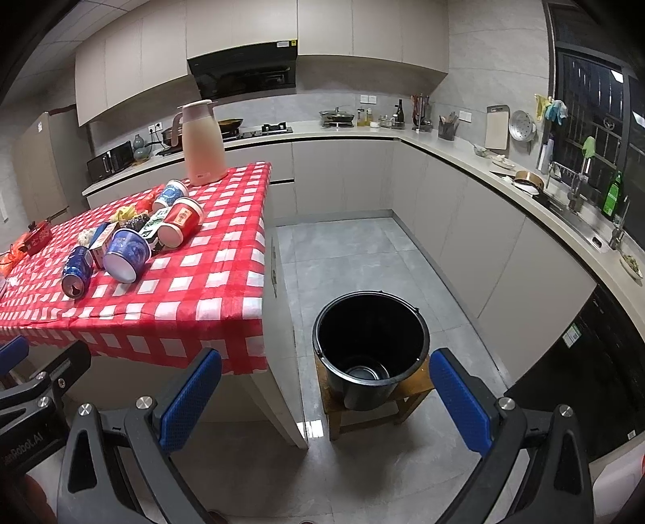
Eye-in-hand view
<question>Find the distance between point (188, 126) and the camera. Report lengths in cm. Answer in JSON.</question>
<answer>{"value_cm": 52.0}</answer>
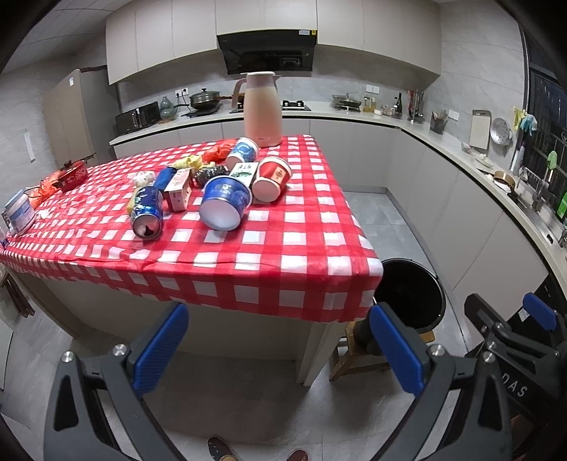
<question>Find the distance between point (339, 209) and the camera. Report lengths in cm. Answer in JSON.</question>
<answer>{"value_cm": 38.9}</answer>
